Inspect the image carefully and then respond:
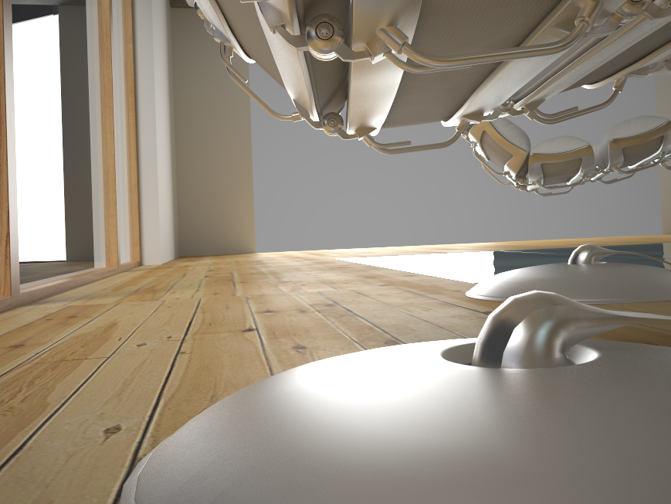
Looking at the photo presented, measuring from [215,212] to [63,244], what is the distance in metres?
4.32

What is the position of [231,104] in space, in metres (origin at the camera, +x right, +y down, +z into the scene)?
(-1.04, -1.47, 6.81)

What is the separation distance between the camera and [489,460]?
33cm

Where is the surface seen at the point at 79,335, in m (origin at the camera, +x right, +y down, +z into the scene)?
(-0.45, 0.14, 1.22)

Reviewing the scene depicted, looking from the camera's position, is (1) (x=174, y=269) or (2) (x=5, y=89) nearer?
(2) (x=5, y=89)

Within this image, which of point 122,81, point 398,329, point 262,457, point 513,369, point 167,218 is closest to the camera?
point 262,457

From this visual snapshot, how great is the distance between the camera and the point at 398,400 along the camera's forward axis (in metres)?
0.41

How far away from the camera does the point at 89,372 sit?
86cm

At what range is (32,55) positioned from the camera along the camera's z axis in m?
2.14

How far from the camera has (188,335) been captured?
3.79 feet

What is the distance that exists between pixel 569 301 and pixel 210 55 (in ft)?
22.1

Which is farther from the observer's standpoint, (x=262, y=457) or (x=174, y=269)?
(x=174, y=269)

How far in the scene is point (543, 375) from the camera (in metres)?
0.42

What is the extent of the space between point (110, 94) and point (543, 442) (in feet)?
12.0

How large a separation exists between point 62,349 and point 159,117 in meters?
4.14

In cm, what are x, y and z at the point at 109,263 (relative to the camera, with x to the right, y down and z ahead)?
(-114, 5, 349)

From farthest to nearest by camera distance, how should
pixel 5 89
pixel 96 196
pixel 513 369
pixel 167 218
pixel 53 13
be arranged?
pixel 167 218 → pixel 96 196 → pixel 53 13 → pixel 5 89 → pixel 513 369

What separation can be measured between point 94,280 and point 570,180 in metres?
2.10

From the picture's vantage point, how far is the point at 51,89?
7.79ft

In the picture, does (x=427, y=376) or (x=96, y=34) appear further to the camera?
(x=96, y=34)

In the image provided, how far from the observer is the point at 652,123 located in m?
1.29

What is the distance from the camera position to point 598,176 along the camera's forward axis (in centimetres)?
160

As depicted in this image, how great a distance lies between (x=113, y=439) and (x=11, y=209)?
1.45m
